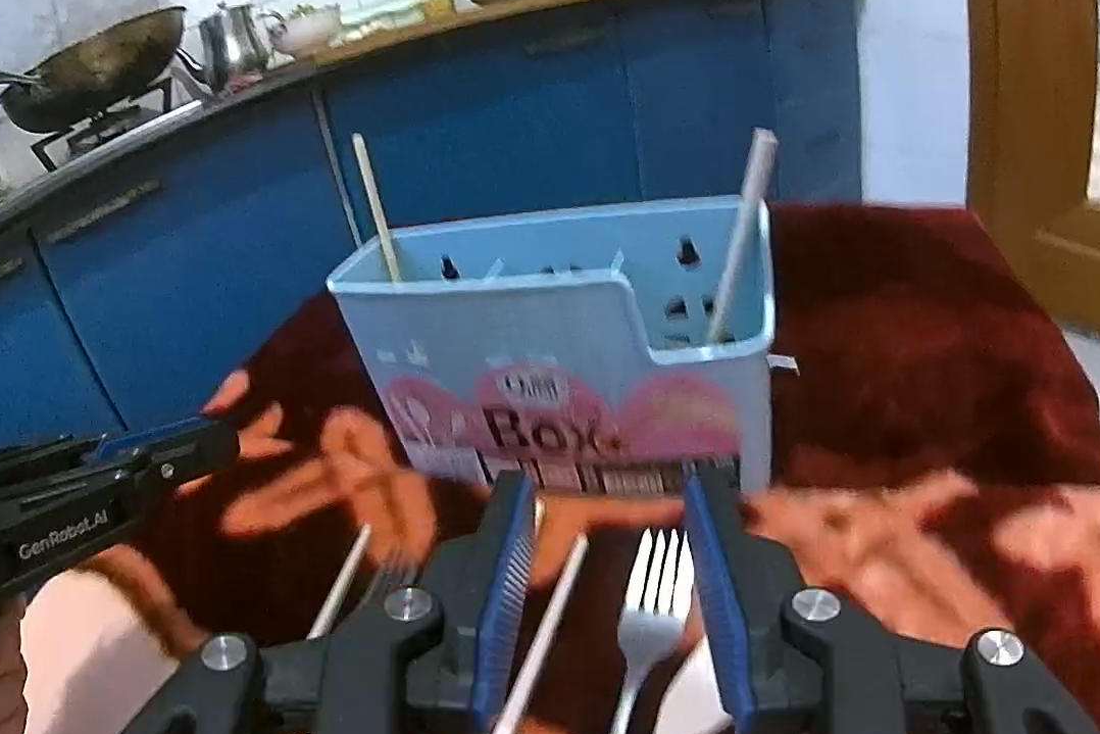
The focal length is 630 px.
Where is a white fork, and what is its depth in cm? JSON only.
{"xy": [663, 572], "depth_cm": 23.2}
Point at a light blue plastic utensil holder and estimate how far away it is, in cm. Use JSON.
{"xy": [544, 345], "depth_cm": 24.2}
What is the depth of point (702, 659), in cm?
19.4
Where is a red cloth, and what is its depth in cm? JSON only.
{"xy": [981, 447], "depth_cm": 26.7}
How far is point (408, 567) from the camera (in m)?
0.249
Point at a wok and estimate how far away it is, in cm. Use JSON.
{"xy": [113, 64], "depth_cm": 56.3}
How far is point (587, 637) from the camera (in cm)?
21.2
